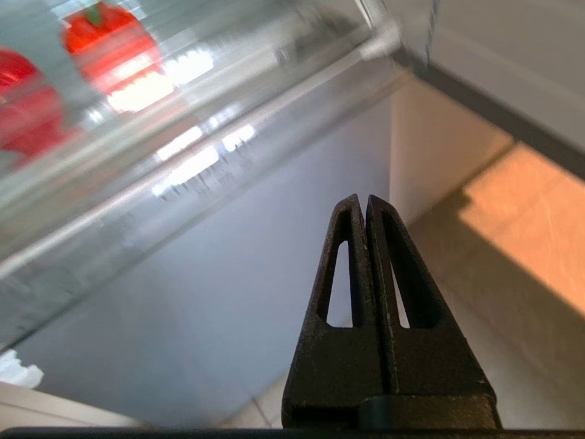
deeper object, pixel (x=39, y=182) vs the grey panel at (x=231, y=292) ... The grey panel at (x=231, y=292).
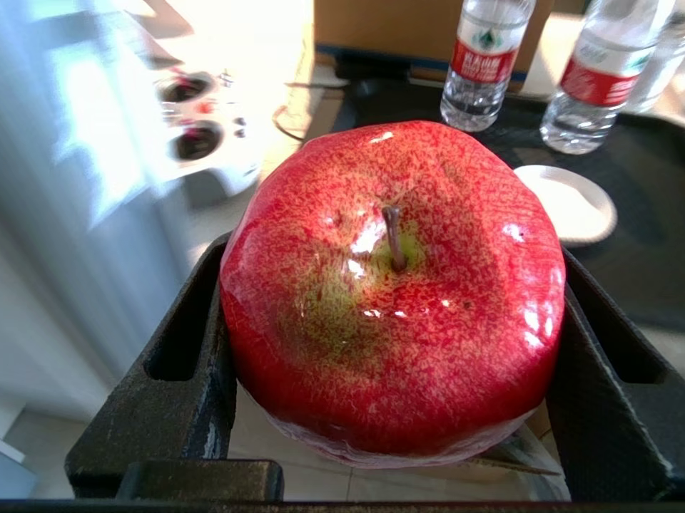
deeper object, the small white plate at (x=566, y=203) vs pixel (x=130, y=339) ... The small white plate at (x=566, y=203).
